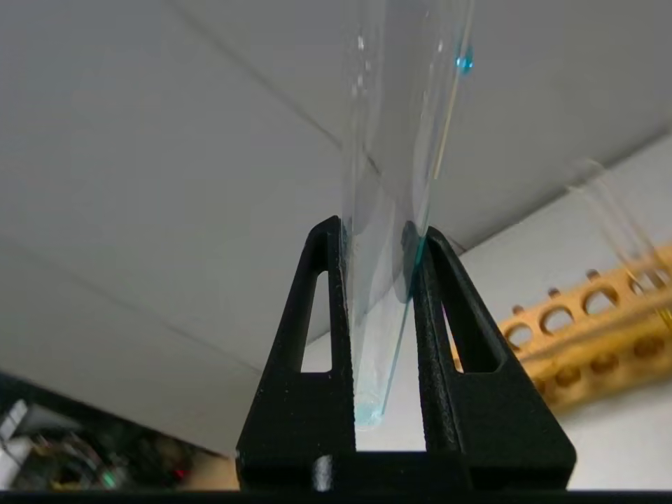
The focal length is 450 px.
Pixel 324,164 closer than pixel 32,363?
Yes
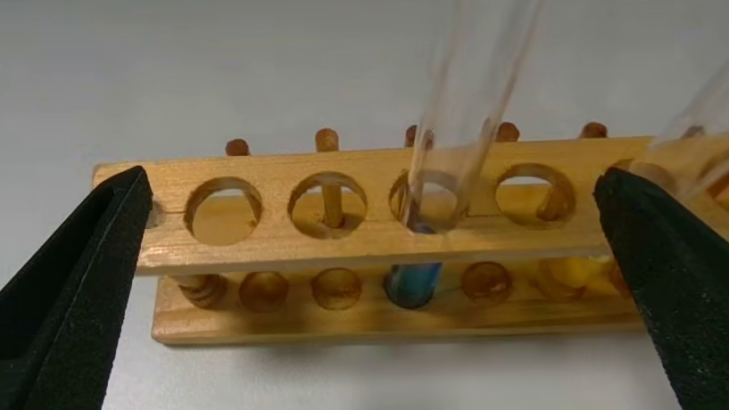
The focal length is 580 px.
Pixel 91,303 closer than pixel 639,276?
Yes
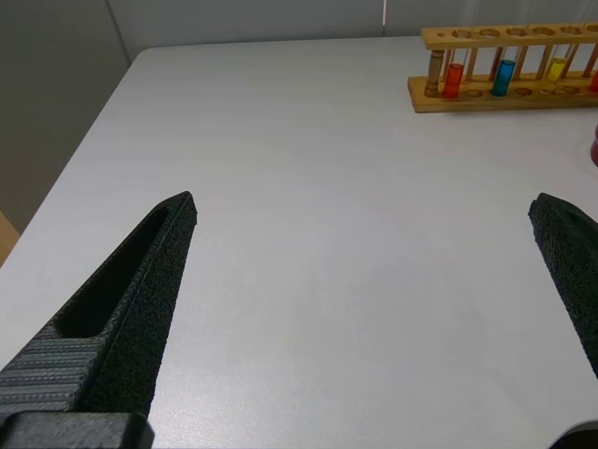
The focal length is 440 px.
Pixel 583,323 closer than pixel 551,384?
Yes
